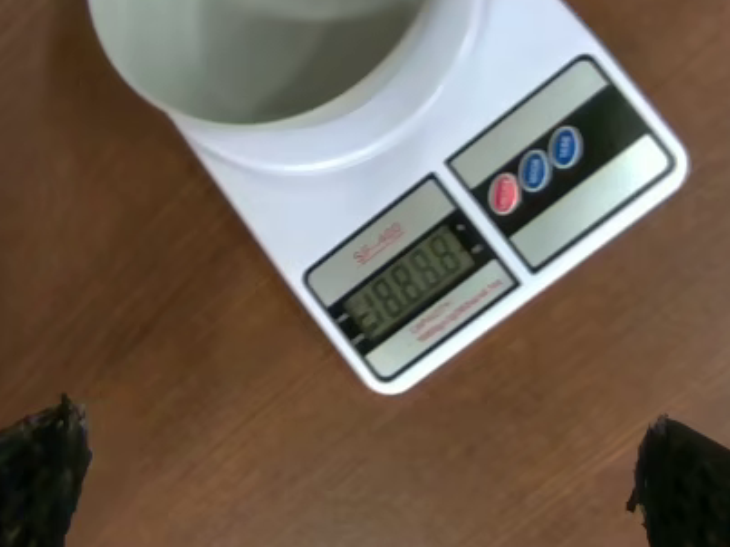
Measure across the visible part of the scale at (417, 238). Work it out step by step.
Physical size ≈ 15.1 cm
Edge pixels: (280, 270), (595, 38)
Size in pixels = sqrt((595 - 280)^2 + (270 - 38)^2) = 391 px
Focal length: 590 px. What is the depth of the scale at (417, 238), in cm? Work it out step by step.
Distance = focal length * physical size / size in pixels = 590 * 15.1 / 391 = 22.8 cm
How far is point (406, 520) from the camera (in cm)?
24.4
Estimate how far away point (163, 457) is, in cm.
26.8
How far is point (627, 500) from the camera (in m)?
0.23
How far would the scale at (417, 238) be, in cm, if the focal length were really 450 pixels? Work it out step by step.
Distance = focal length * physical size / size in pixels = 450 * 15.1 / 391 = 17.4 cm
